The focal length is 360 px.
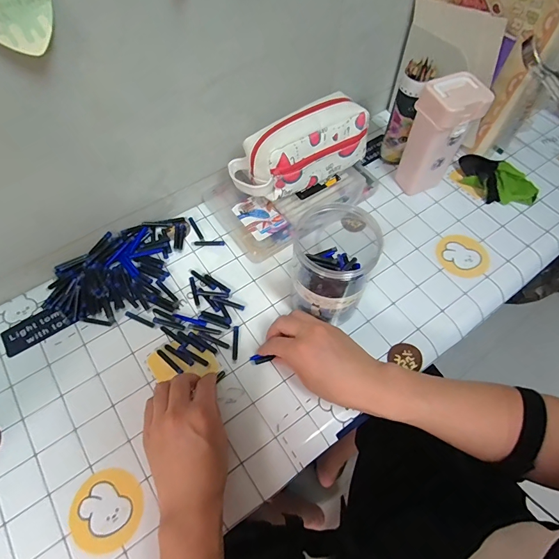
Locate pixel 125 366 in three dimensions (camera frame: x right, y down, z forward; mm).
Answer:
(-203, 115, 481)

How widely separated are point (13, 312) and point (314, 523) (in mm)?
824

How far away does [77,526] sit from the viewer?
39.3 cm

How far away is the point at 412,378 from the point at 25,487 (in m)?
0.449

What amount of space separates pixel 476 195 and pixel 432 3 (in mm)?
309

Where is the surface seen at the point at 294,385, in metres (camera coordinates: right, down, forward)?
(0.019, 0.138, 0.472)

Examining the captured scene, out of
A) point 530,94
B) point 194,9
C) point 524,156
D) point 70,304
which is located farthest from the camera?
point 524,156

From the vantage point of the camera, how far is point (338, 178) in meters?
0.586

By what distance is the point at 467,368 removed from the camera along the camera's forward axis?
1.998 metres

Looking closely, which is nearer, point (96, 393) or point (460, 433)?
point (460, 433)

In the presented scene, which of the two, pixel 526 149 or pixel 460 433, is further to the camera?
pixel 526 149

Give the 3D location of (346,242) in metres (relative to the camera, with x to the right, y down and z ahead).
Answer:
(0.108, -0.060, 0.587)

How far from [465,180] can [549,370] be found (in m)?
1.692

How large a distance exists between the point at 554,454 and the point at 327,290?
0.280m

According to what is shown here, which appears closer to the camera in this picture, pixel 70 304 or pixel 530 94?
pixel 70 304

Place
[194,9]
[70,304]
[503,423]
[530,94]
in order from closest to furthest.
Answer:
[503,423]
[194,9]
[70,304]
[530,94]

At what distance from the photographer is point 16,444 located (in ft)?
1.424

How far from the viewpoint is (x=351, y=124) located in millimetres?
529

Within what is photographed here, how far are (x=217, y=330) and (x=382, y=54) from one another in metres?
0.553

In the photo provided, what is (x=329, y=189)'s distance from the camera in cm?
57.8

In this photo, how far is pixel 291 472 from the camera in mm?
427

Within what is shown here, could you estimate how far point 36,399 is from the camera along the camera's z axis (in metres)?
0.459

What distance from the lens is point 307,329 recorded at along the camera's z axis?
41.9 cm
